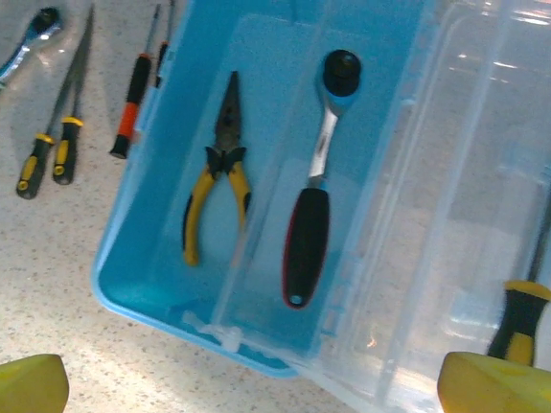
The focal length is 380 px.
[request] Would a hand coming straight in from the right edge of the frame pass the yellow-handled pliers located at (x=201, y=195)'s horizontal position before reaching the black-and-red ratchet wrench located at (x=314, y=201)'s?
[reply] no
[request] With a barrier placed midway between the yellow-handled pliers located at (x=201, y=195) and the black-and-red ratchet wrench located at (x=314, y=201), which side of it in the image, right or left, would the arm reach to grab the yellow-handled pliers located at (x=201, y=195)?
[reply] left
